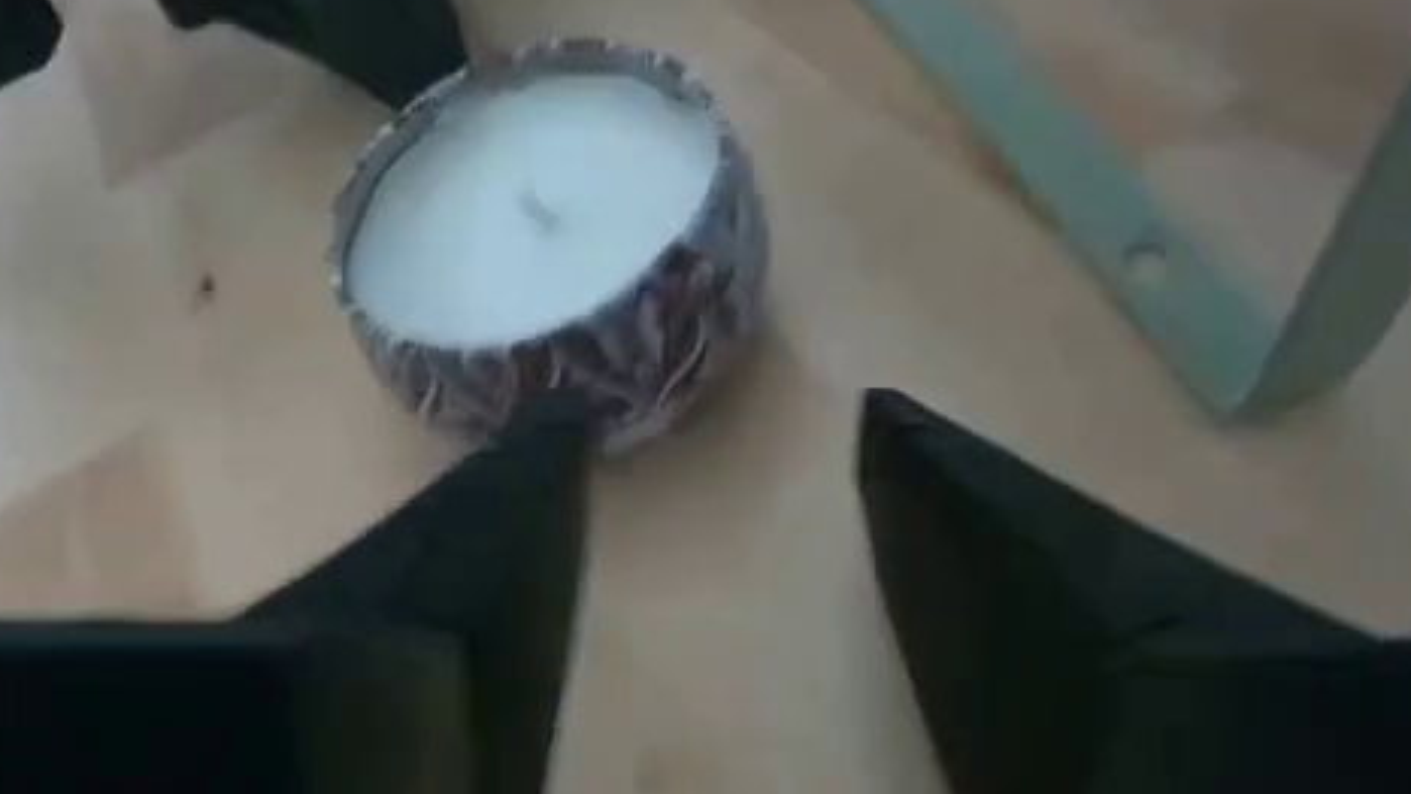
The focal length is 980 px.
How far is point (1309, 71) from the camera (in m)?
0.157
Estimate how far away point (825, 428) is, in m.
0.139
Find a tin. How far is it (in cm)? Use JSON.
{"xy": [543, 240], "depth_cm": 12.9}
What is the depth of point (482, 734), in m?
0.062
